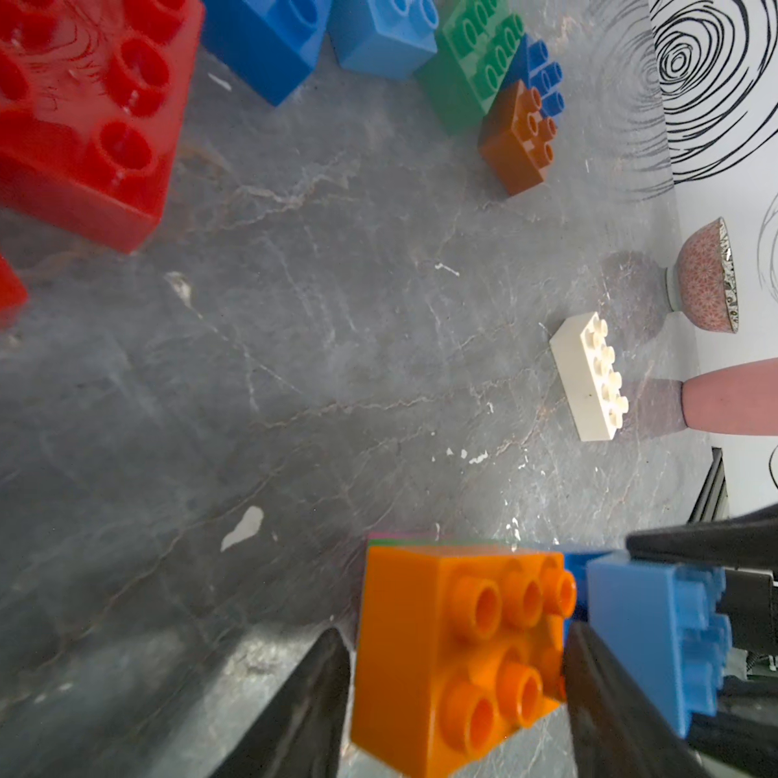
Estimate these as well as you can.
To point the jaws dead-on at the green brick located at (474,61), how much should they move horizontally and vertically in the tool frame? Use a full sentence.
Answer:
To face the green brick located at (474,61) head-on, the hand should translate 0.9 centimetres to the right and 12.1 centimetres up.
If the gripper were to line up with the white brick located at (593,377), would it shift left or right? Use a full sentence.
Answer:
Relative to the end effector, the white brick located at (593,377) falls on the right.
Relative to where the hand is now, is the brown brick located at (517,133) left or right? Use a full sentence.
Answer:
The side of the gripper that the brown brick located at (517,133) is on is the right.
